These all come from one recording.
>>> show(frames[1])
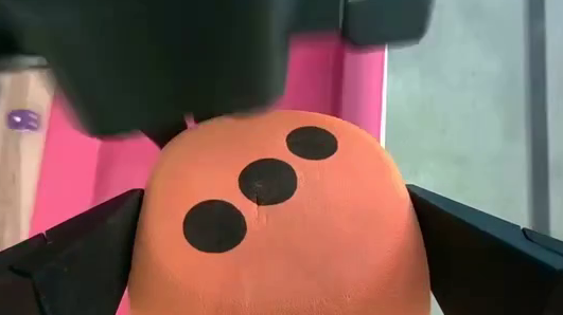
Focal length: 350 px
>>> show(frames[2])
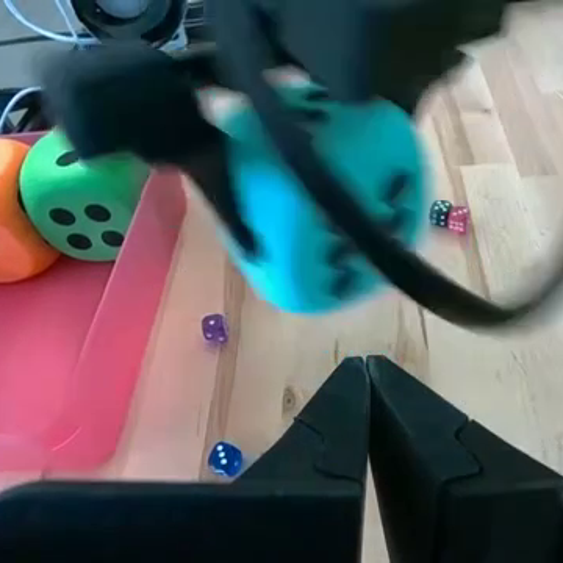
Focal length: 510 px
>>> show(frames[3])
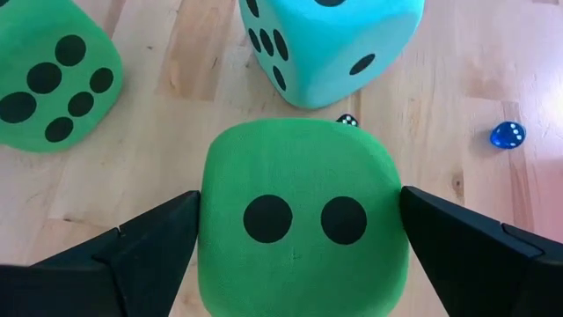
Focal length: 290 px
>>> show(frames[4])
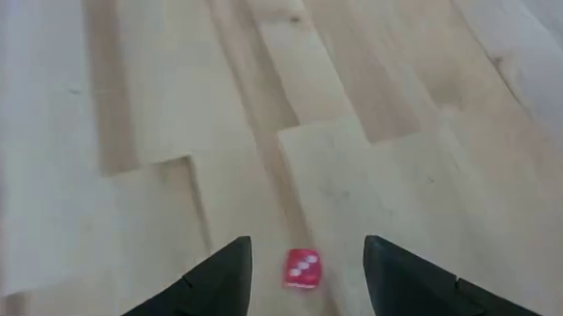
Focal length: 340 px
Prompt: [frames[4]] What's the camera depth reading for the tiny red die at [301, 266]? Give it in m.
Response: Maybe 0.131 m.

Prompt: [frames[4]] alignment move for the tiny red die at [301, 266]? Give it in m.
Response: 0.002 m to the left and 0.018 m down, roughly.

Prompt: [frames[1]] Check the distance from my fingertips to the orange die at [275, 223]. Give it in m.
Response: Around 0.018 m to the orange die at [275, 223].

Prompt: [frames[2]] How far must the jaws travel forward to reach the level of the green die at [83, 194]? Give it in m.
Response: 0.242 m.

